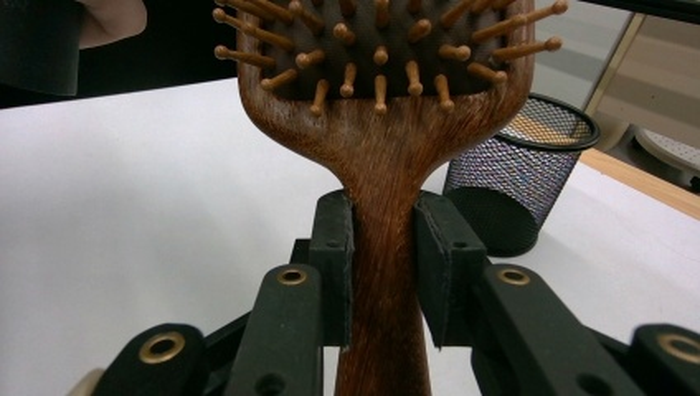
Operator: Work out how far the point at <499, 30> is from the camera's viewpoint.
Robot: The depth is 0.080 metres.
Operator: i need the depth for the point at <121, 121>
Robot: 0.393 metres.
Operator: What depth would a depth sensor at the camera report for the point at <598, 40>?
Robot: Roughly 1.184 metres.
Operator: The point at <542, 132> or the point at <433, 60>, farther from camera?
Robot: The more distant is the point at <542, 132>.
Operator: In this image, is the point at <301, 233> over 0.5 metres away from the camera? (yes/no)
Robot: no
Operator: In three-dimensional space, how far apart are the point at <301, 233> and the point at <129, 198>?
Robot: Somewhere around 0.147 metres.
